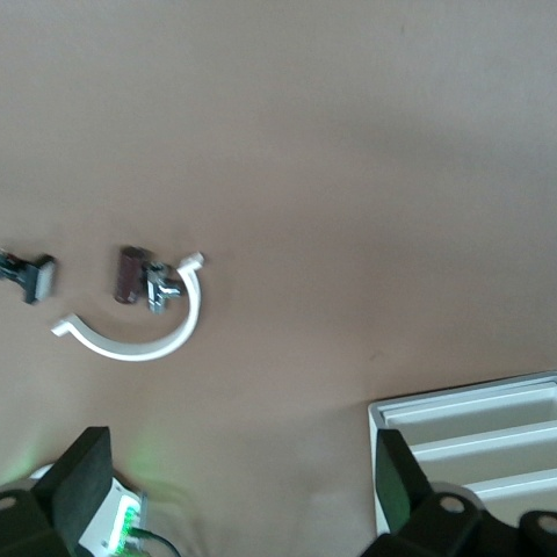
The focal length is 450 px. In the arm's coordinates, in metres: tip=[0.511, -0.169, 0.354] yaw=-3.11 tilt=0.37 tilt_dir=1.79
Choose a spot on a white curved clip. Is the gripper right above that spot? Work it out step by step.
White curved clip: at (120, 351)
Going straight down, the gripper lands at: (236, 197)
Offset right in the picture ≈ -0.154 m
Offset up in the picture ≈ -0.183 m
Picture right, in the arm's axes = (cos(yaw), sin(yaw)) = (cos(-3.11), sin(-3.11)) = (-1.000, -0.032)
Picture up, in the arm's axes = (-sin(yaw), cos(yaw)) = (0.032, -1.000)
Move = offset right * picture right + offset up * picture up = -0.154 * (-1.000, -0.032) + (-0.183) * (0.032, -1.000) = (0.148, 0.188) m
New position = tip + move = (0.511, -0.169) + (0.148, 0.188) = (0.659, 0.019) m
Length of the move = sqrt(0.148^2 + 0.188^2) = 0.239 m
Lined up (within 0.02 m)? 0.239 >= 0.02, so no
